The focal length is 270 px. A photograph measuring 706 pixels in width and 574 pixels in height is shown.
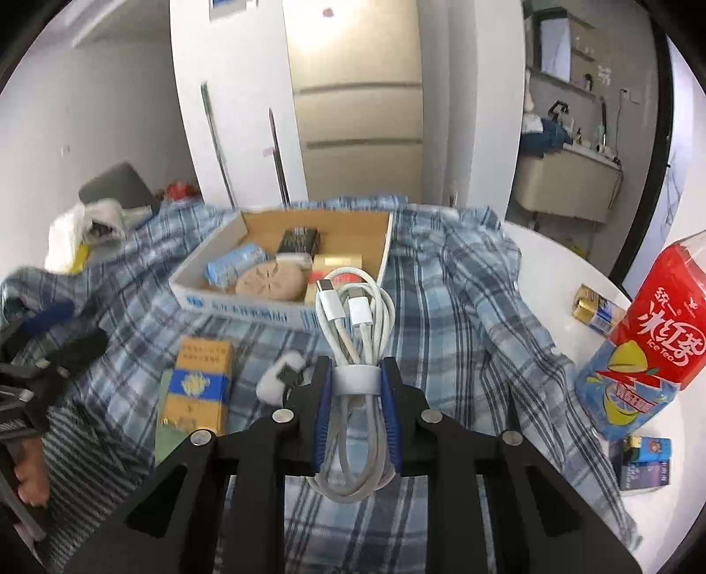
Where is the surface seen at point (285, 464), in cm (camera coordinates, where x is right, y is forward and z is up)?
(-1.9, 6.4, -4.8)

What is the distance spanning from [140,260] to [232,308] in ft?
0.873

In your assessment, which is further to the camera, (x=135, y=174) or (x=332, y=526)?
(x=135, y=174)

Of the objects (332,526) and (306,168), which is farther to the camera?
(306,168)

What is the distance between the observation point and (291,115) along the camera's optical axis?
1325 millimetres

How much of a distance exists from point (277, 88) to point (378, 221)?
4.809 ft

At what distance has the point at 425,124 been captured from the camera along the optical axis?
1.333m

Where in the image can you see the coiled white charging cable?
(353,318)

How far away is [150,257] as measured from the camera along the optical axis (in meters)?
0.364

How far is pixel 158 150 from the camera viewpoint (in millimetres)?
2244

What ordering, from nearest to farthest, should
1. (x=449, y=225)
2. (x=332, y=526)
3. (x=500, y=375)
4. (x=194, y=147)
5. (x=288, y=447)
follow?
(x=288, y=447)
(x=332, y=526)
(x=500, y=375)
(x=449, y=225)
(x=194, y=147)

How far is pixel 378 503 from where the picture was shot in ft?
0.470

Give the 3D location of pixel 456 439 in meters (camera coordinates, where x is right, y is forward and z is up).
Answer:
(0.030, 0.067, -0.042)

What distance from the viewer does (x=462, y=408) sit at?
186mm

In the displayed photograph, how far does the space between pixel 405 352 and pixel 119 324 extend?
1.169ft

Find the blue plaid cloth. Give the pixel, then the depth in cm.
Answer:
[441,309], 27.0 cm

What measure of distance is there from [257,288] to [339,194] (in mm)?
991

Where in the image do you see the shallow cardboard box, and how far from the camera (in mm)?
(206, 257), 330 mm

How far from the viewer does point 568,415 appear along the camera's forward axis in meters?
0.163

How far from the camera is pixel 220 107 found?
4.129 ft
